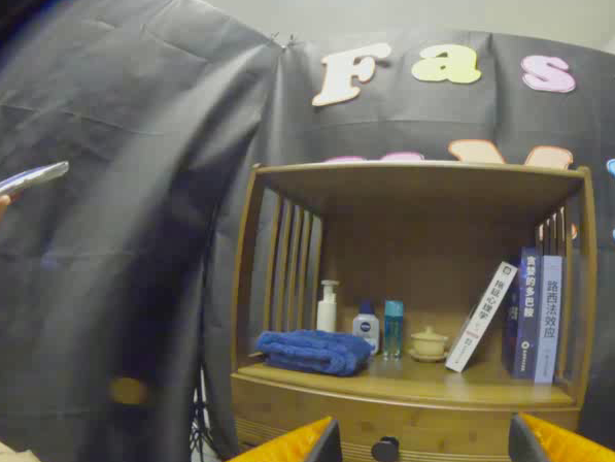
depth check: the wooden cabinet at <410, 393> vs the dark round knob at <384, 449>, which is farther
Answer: the wooden cabinet
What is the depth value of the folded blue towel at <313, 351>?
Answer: 519 mm
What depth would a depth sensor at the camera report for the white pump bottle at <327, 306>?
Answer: 751 mm
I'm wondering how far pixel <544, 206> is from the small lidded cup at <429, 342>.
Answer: 392 mm
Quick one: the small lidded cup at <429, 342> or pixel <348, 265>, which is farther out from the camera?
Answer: pixel <348, 265>
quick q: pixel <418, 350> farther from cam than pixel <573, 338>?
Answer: yes
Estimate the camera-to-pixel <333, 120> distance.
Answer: 1068 mm
